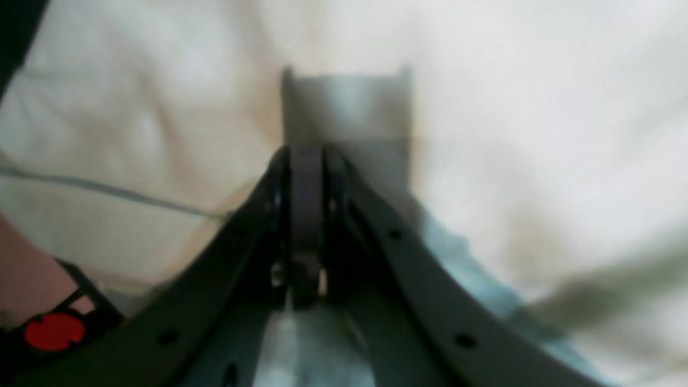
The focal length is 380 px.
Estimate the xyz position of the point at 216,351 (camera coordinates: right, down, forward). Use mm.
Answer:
(-21, 26, 61)

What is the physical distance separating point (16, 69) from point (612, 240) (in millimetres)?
226

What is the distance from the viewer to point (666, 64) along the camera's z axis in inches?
3.78

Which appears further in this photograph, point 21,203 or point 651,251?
point 21,203

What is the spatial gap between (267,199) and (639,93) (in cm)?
9.5

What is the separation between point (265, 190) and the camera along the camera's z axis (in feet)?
0.318

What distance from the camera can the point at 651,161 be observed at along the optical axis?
0.101 meters

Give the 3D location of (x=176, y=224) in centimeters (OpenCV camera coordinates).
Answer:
(-6.7, 1.2, 14.7)

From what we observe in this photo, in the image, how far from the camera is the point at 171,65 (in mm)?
130

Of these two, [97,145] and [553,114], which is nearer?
[553,114]

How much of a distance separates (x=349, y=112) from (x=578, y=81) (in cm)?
6.0

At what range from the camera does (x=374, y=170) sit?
12.0 centimetres

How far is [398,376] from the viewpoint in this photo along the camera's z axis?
7.5cm

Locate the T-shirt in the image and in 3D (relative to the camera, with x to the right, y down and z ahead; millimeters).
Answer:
(527, 81), at (48, -29, 104)

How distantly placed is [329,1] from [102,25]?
87 millimetres

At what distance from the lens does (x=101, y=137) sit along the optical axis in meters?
0.146

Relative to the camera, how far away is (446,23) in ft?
0.346

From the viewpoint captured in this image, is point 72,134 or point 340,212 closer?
point 340,212
